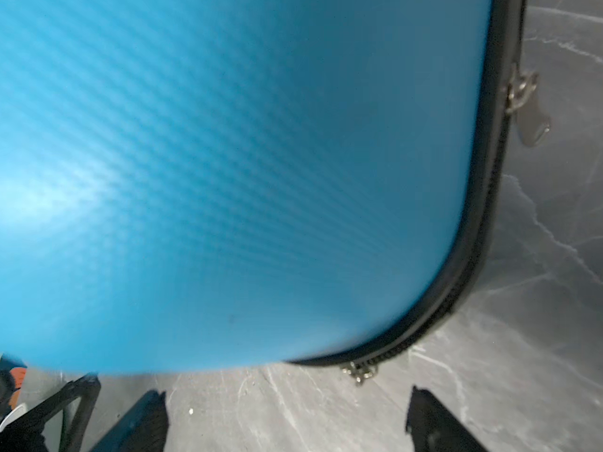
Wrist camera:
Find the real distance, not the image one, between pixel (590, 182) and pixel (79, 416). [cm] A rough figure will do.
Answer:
35
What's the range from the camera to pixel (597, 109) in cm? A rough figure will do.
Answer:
17
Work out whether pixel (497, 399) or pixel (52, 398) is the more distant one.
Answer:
pixel (52, 398)
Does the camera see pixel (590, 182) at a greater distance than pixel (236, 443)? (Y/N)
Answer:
N
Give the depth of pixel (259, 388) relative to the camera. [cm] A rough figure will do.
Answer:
24
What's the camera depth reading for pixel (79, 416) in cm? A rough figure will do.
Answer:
23
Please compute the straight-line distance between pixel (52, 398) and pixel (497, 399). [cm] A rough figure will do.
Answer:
29
